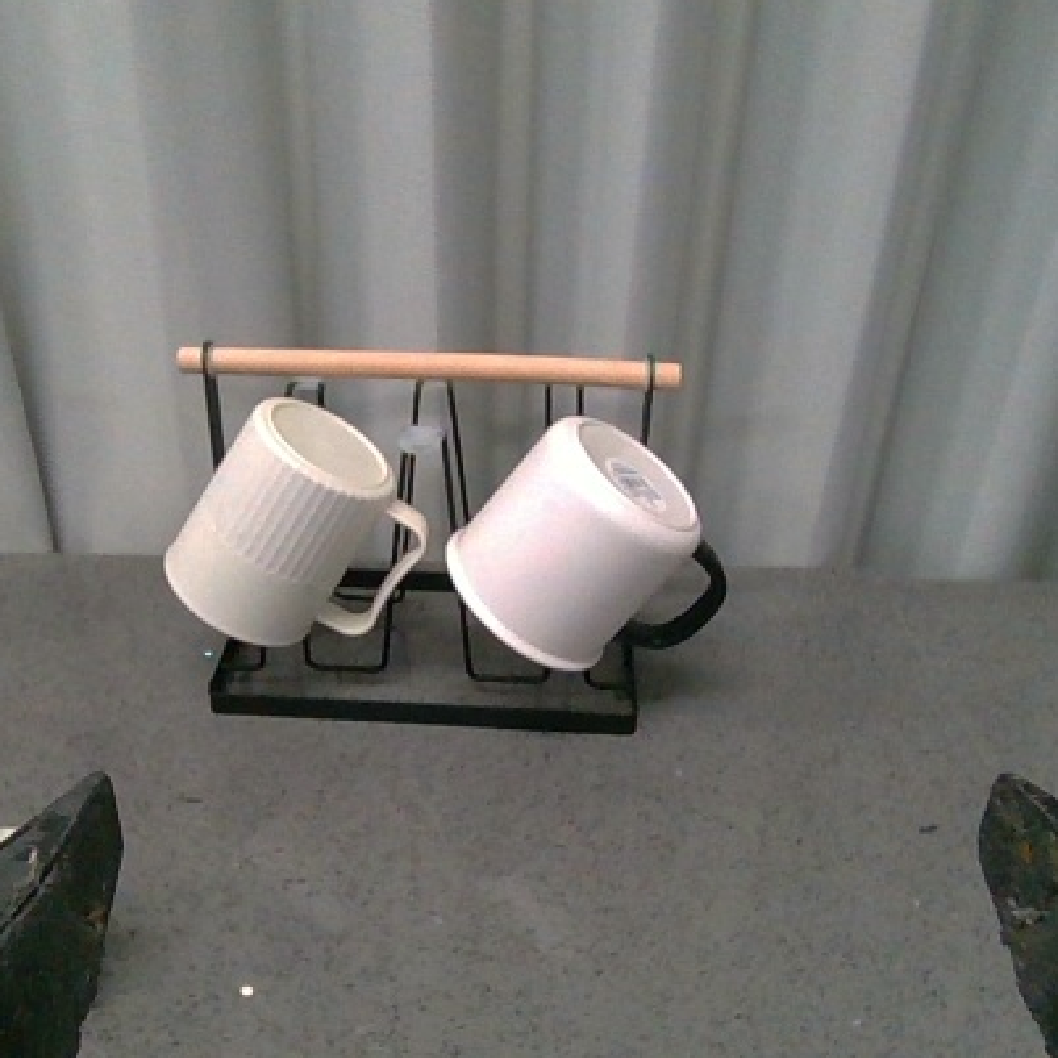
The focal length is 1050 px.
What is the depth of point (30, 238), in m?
0.619
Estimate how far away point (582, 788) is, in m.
0.507
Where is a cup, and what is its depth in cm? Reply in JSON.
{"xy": [298, 493], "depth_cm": 46.6}
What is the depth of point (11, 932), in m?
0.077
